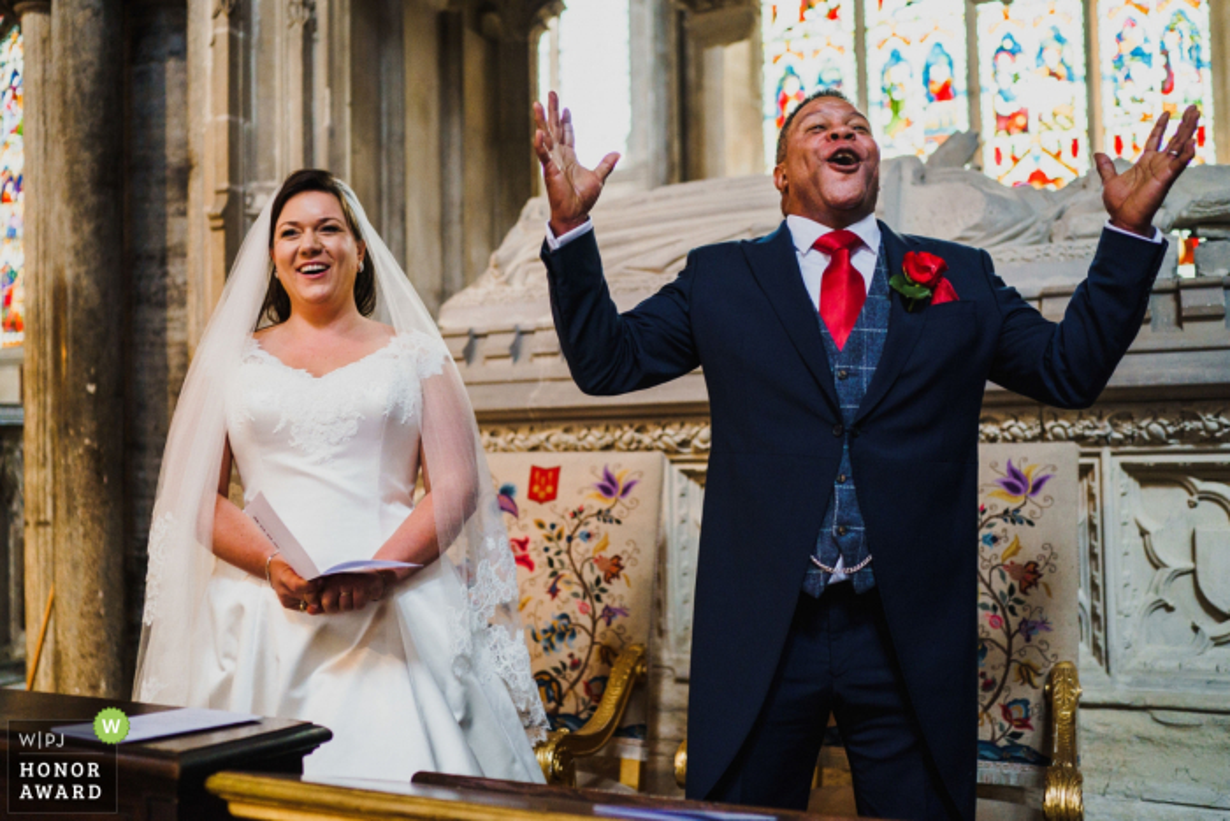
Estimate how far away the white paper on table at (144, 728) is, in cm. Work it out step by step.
Edges: (52, 730), (260, 718)
Physical size ≈ 24.3 cm
Size in pixels = sqrt((260 - 52)^2 + (730 - 718)^2) = 208 px
Focal length ≈ 1030 px
Distance from the camera = focal length * physical size / size in pixels = 1030 * 24.3 / 208 = 120.3 cm
